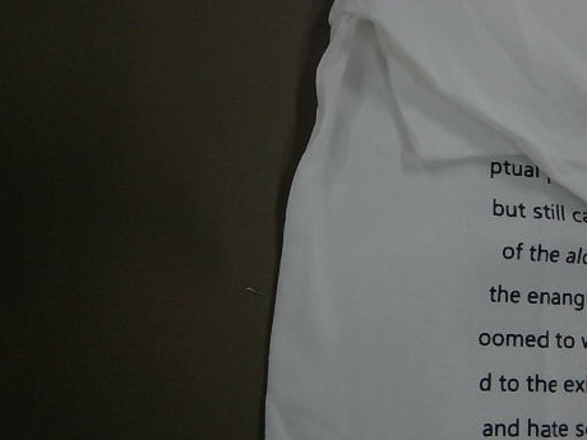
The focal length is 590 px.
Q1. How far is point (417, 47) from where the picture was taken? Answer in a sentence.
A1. The camera is separated from point (417, 47) by 30.5 cm.

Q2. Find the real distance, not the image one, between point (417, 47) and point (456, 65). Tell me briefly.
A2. Straight-line distance, point (417, 47) to point (456, 65): 2.3 cm.

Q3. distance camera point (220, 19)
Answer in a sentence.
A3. Point (220, 19) sits 29.1 cm from the camera.

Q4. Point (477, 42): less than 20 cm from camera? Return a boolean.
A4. false

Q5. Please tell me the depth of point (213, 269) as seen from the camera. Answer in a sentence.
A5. The distance between the lens and point (213, 269) is 28.2 cm.

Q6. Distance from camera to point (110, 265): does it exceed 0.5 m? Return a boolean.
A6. false

